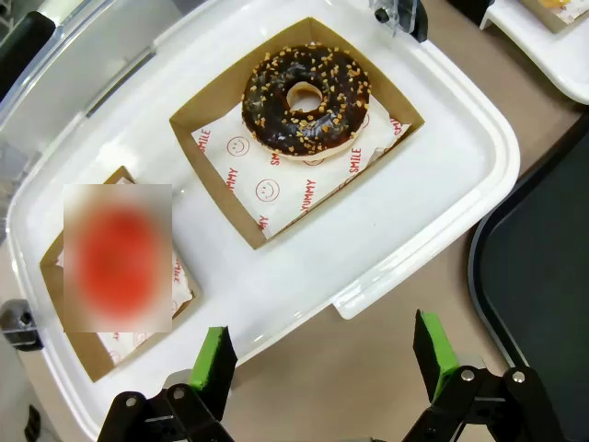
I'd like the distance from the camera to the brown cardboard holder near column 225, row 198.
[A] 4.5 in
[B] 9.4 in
[B] 9.4 in
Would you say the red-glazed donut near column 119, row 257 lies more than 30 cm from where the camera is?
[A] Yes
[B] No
[B] No
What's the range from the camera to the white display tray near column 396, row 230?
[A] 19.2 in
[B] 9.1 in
[B] 9.1 in
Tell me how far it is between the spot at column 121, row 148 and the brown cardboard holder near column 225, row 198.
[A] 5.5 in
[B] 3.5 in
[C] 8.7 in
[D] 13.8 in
[A] 5.5 in
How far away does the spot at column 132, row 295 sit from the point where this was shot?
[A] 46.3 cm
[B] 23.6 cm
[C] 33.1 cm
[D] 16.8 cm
[B] 23.6 cm
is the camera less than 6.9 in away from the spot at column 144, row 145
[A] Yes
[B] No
[B] No
